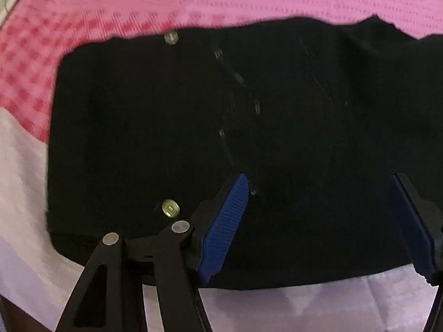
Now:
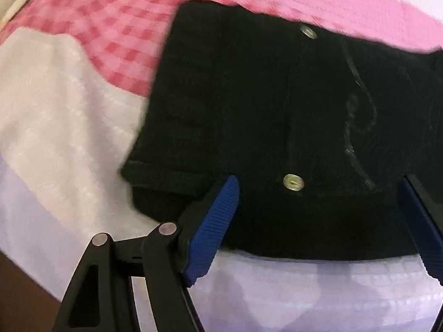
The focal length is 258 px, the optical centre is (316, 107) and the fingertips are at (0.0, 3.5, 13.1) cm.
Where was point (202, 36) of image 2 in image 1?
[78, 81]
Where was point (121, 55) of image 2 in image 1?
[45, 111]
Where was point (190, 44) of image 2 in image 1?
[70, 92]
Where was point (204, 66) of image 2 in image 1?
[81, 110]
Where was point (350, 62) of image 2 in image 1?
[221, 56]
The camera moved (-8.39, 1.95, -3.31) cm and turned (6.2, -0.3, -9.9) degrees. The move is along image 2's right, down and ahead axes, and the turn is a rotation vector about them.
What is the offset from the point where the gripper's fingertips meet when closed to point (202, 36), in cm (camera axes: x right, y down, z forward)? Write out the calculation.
Same point in image 1: (78, 81)
Lens distortion: too large to triangulate
Depth ≈ 15.7 cm
Right of the camera ≈ -7.7 cm
Down from the camera ≈ -4.8 cm
From the fingertips = (right, down, depth) - fingertips = (-7.7, -4.8, 15.7) - (0.0, 3.5, 13.1) = (-7.7, -8.3, 2.6) cm
Between the fingers? no
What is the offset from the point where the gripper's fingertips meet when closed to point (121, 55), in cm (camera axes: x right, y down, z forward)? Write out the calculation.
Same point in image 1: (45, 111)
Lens distortion: too large to triangulate
Depth ≈ 17.4 cm
Right of the camera ≈ -17.1 cm
Down from the camera ≈ -4.6 cm
From the fingertips = (right, down, depth) - fingertips = (-17.1, -4.6, 17.4) - (0.0, 3.5, 13.1) = (-17.1, -8.1, 4.3) cm
Between the fingers? no
